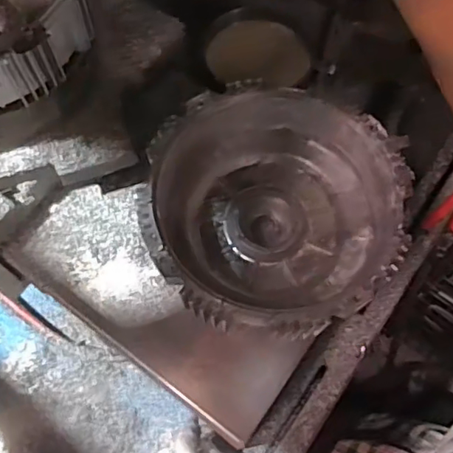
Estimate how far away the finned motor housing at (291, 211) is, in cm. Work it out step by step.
Opposite edges: (139, 208), (406, 208)
True size ~ 21.7 cm
Apparent size = 406 - 139 = 267 px
Focal length ~ 550 px
Distance = focal length * true size / apparent size = 550 * 21.7 / 267 = 44.7 cm
